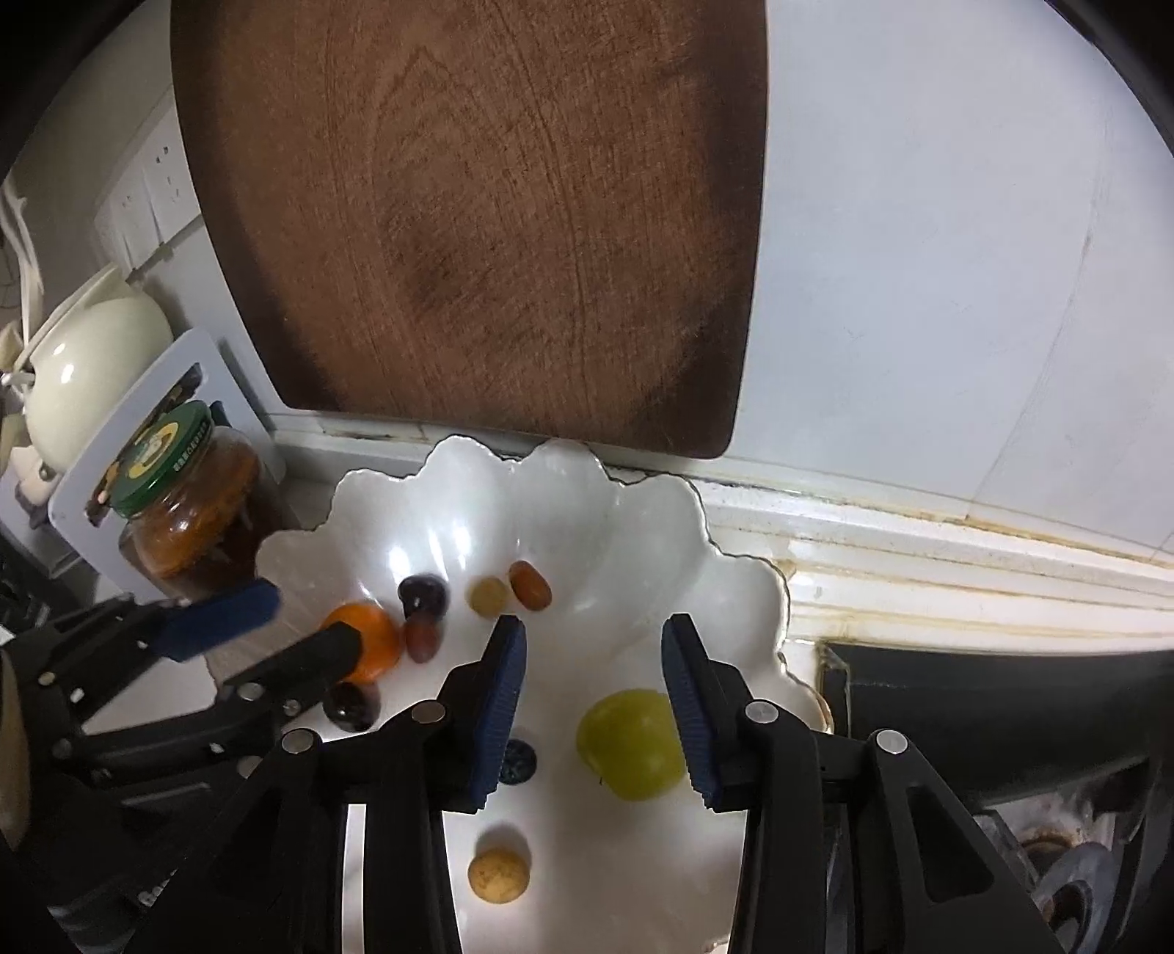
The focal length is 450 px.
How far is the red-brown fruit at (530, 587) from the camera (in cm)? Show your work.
Physical size ≈ 2.9 cm
Endpoints: (512, 565), (546, 607)
Size in pixels = sqrt((546 - 512)^2 + (607 - 565)^2) = 54 px
Depth = focal length * physical size / size in pixels = 450 * 2.9 / 54 = 24.2 cm
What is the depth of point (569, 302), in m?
0.145
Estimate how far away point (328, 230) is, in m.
0.138
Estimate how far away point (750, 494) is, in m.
0.234
